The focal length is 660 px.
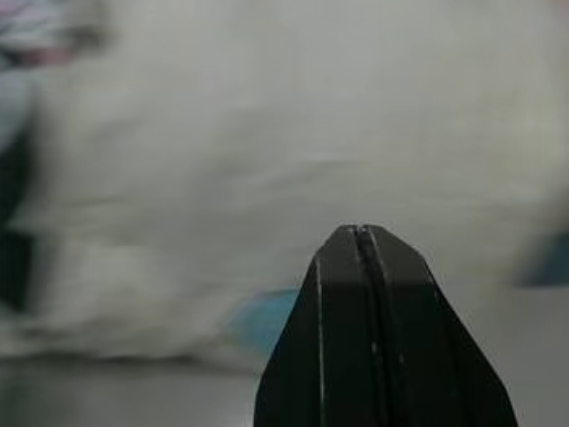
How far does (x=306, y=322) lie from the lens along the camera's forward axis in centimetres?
8.2

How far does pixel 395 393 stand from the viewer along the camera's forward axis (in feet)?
0.24

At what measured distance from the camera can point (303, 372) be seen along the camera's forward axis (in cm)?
7.7

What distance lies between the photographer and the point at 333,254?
0.09 metres

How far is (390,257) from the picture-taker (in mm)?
92

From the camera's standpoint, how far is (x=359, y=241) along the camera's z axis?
0.10m

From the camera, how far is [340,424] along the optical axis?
70 mm
